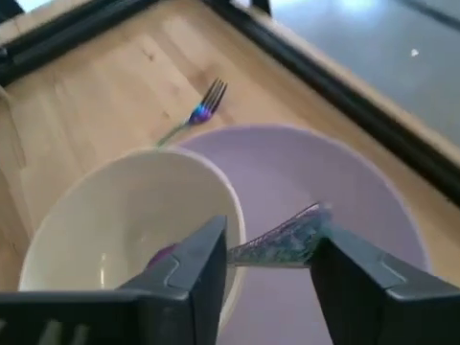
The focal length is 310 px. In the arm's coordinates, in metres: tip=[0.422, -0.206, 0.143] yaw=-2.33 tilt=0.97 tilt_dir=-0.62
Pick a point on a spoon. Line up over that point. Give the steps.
Spoon: at (286, 241)
Where the gripper would land: (293, 306)
Error right in the image ~ 0.006 m (measured in the arm's xy plane; from this camera angle, the point appears left of the landing spot)
Error up in the image ~ -0.011 m (measured in the arm's xy plane; from this camera angle, the point appears above the landing spot)
Image right, in the arm's axes = (cos(yaw), sin(yaw)) = (cos(-2.33), sin(-2.33)) = (-0.688, -0.725)
Image up, in the arm's axes = (-sin(yaw), cos(yaw)) = (0.725, -0.688)
Move = error right * image right + error up * image up = 0.006 * (-0.688, -0.725) + (-0.011) * (0.725, -0.688) = (-0.012, 0.003) m
Target = tip + move = (0.422, -0.206) + (-0.012, 0.003) = (0.410, -0.203) m
Length of the move = sqrt((-0.012)**2 + 0.003**2) = 0.012 m
Lined up before the move (within 0.02 m)? 0.012 < 0.02, so yes
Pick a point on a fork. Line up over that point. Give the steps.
Fork: at (196, 110)
Where the gripper would land: (293, 306)
Error right in the image ~ -0.085 m
Error up in the image ~ 0.200 m
Image right, in the arm's axes = (cos(yaw), sin(yaw)) = (cos(-2.33), sin(-2.33)) = (-0.688, -0.725)
Image up, in the arm's axes = (-sin(yaw), cos(yaw)) = (0.725, -0.688)
Move = error right * image right + error up * image up = -0.085 * (-0.688, -0.725) + 0.200 * (0.725, -0.688) = (0.203, -0.076) m
Target = tip + move = (0.422, -0.206) + (0.203, -0.076) = (0.625, -0.282) m
Length of the move = sqrt(0.203**2 + (-0.076)**2) = 0.217 m
Lined up before the move (within 0.02 m)? 0.217 >= 0.02, so no
